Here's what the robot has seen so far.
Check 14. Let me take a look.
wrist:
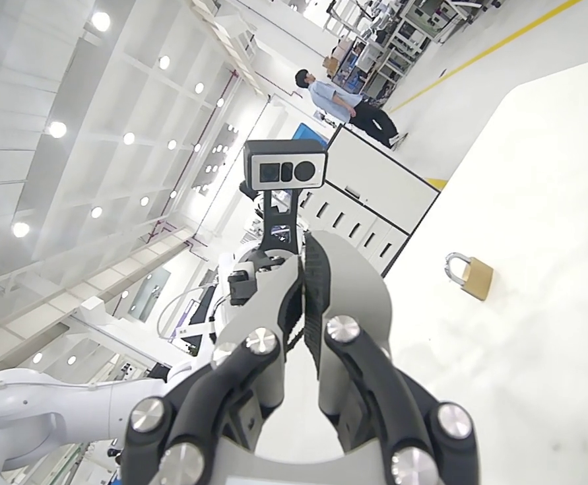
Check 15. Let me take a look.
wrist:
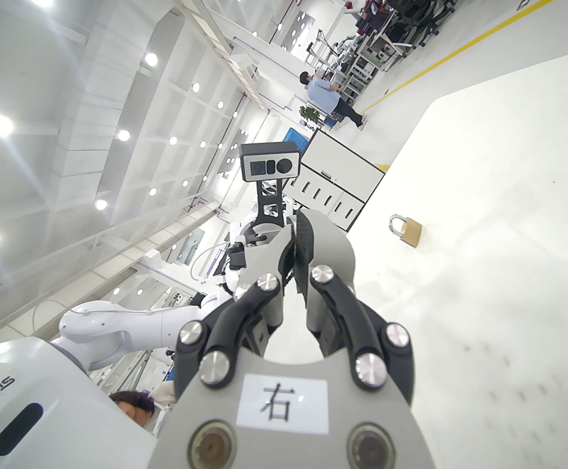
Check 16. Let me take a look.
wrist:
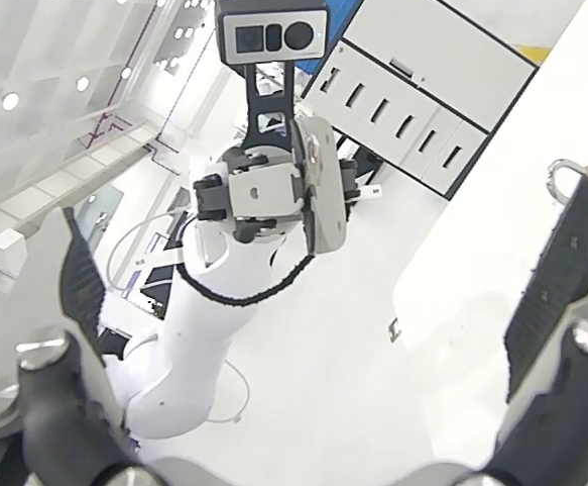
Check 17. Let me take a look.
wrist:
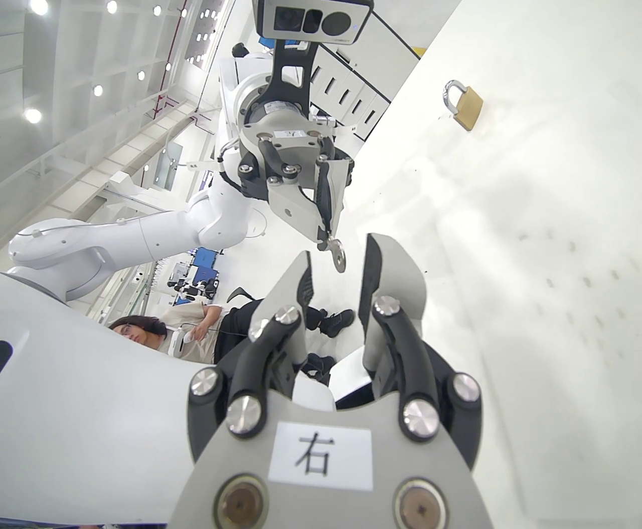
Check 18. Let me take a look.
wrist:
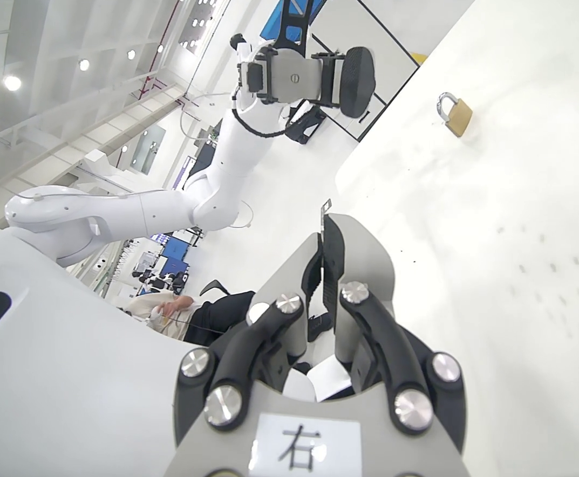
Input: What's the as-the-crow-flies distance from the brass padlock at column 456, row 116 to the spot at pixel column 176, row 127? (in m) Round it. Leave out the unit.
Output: 6.3
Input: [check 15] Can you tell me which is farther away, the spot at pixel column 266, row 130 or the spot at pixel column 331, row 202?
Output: spot at pixel column 266, row 130
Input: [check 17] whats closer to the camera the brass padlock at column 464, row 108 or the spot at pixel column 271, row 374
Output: spot at pixel column 271, row 374
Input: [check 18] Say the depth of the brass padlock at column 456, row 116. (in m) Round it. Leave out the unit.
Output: 0.3
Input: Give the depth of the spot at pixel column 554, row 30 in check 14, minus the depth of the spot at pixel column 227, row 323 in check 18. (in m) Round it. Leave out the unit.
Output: 0.6
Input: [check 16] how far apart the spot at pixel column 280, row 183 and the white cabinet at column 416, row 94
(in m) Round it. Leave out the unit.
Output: 2.4
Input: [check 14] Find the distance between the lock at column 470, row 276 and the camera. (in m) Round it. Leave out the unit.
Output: 0.4
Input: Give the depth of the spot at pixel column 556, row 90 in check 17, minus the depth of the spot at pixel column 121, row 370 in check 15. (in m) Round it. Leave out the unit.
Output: -4.0
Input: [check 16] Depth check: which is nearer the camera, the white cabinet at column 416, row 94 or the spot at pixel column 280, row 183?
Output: spot at pixel column 280, row 183
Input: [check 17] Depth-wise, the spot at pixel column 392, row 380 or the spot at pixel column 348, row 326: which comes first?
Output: spot at pixel column 392, row 380
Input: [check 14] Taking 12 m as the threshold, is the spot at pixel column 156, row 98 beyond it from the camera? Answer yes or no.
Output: no
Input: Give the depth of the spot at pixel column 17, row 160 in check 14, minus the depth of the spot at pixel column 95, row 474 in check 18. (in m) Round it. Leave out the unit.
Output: 3.0
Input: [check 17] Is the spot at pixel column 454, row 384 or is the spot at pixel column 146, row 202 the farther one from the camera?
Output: spot at pixel column 146, row 202
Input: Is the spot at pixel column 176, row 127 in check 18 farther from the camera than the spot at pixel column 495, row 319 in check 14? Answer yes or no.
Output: yes
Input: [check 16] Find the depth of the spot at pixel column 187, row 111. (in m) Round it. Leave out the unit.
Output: 6.1
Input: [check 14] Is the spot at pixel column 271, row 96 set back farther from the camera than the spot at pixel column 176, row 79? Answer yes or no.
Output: yes
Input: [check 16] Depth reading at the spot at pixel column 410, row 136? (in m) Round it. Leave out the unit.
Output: 2.6
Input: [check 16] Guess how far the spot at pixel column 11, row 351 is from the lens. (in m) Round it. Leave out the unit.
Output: 0.1
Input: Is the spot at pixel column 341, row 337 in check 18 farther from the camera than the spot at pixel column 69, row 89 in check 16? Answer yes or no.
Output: no
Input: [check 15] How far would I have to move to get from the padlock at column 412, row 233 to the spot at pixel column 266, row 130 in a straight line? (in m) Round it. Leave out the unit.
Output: 6.6
